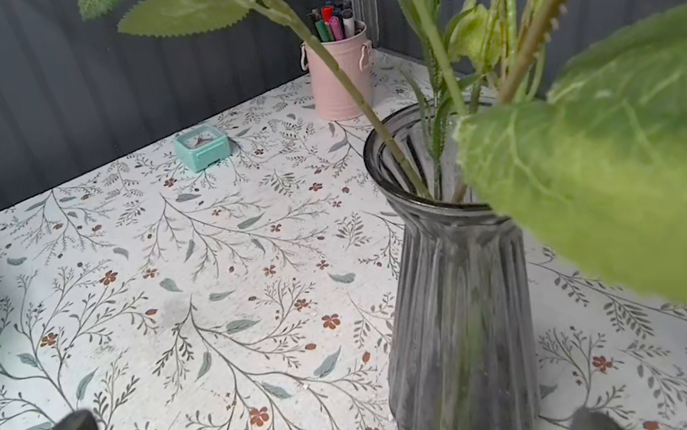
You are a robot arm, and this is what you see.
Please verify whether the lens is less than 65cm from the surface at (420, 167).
Yes.

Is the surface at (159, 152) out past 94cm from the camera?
No.

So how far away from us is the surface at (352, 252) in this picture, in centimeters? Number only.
50.5

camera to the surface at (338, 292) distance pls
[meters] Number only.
0.468

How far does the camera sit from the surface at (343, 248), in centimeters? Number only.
51.2

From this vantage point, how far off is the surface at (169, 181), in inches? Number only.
25.9

